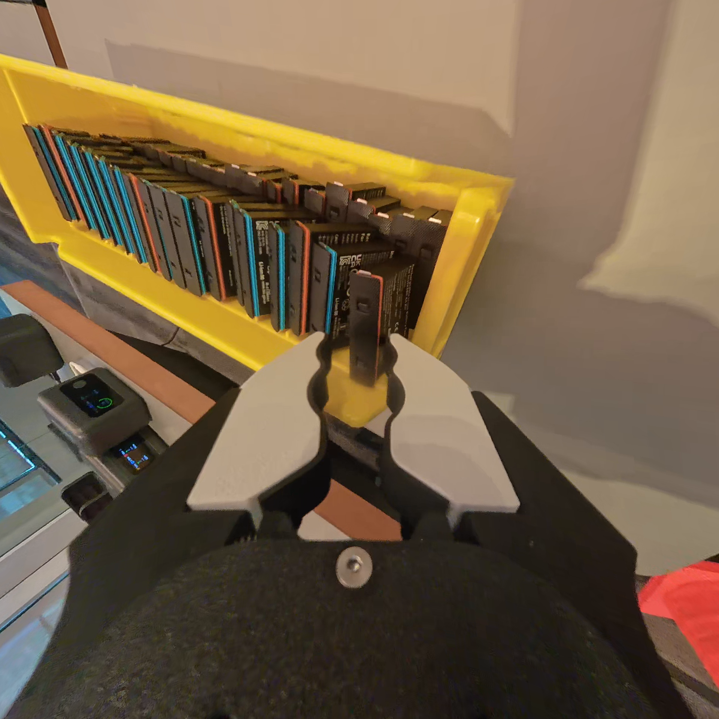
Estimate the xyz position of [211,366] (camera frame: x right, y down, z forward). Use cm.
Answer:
(-19.0, 0.8, 38.8)

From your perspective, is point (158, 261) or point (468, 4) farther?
point (158, 261)

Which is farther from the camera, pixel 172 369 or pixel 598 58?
pixel 172 369

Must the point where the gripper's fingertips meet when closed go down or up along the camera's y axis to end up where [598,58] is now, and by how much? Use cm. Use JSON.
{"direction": "up", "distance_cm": 10.6}

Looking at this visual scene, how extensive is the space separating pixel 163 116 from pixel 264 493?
0.300m

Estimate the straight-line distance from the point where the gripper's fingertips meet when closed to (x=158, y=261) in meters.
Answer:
0.146

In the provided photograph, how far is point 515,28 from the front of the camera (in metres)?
0.123

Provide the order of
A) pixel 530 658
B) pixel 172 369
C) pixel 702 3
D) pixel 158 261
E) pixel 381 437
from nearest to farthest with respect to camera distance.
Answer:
pixel 530 658 < pixel 702 3 < pixel 158 261 < pixel 381 437 < pixel 172 369

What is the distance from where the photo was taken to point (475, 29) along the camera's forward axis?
128 millimetres

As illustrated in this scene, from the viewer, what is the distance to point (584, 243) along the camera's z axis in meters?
0.146

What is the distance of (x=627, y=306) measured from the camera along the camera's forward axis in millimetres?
150

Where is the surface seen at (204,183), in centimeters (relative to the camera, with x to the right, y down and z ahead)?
(-9.3, -10.5, 18.1)

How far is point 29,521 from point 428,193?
14.511 ft

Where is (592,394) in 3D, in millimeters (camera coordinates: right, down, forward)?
(138, 21, 179)

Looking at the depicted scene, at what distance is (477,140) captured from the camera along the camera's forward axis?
0.147m

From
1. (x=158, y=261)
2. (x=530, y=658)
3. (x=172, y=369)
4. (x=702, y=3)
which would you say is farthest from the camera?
(x=172, y=369)

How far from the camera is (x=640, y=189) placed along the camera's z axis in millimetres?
128

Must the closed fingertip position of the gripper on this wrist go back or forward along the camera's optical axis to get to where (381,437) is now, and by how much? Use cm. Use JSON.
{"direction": "forward", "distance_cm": 15.4}

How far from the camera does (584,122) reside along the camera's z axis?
0.126m

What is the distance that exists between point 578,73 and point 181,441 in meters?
0.194

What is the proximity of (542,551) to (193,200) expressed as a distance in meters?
0.194

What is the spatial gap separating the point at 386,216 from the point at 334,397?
0.297 ft

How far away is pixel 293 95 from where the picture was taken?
0.587 ft

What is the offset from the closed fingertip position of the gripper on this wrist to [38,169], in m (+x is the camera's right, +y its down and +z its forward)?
(-0.216, -0.119, 0.060)

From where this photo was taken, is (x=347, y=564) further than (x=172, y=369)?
No

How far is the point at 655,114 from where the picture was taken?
4.57 inches

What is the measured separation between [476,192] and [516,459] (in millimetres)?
96
